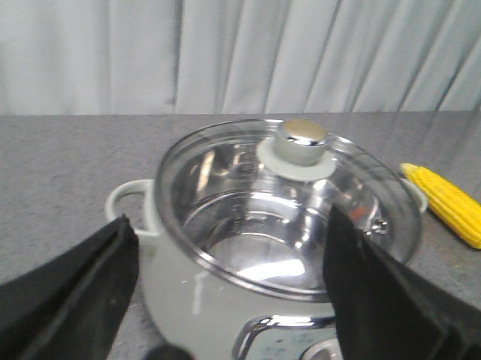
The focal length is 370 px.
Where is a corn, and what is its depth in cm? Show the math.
Pixel: (449, 202)
Edge pixels: (435, 212), (458, 187)
Size in the image = √((458 - 435)² + (212 - 187)²) = 34 px
True size ≈ 4.9 cm
Depth = focal length · true size / size in the image = 370 · 4.9 / 34 = 53.3 cm
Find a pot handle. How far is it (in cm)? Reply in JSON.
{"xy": [143, 187], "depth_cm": 33.5}
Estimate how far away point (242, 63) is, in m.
0.701
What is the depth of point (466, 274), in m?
0.465
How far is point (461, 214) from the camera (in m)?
0.512
